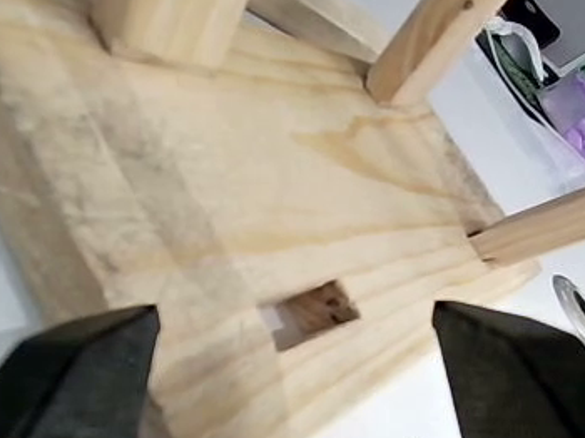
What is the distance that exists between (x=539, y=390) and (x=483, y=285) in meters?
0.18

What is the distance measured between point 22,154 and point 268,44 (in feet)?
0.42

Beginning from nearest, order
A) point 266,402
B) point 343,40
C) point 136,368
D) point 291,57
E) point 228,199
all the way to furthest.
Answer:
point 136,368
point 266,402
point 228,199
point 291,57
point 343,40

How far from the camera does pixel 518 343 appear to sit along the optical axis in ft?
0.24

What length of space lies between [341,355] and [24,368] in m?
0.09

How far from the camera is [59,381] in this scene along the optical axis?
0.06 m

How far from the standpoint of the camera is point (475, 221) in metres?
0.26

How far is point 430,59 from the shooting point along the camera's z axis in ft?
0.82

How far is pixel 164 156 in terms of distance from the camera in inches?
5.19

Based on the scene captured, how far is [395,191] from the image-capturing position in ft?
0.72

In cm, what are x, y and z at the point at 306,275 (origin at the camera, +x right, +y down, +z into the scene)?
(0.4, 1.6, 14.5)

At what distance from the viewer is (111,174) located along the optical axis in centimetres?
11.7

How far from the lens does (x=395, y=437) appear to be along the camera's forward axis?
156 millimetres

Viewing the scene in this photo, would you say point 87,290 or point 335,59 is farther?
point 335,59

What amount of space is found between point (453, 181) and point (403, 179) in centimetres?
5.4

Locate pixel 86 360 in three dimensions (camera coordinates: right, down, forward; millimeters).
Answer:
(-29, 20, 68)

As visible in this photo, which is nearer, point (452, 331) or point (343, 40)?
point (452, 331)
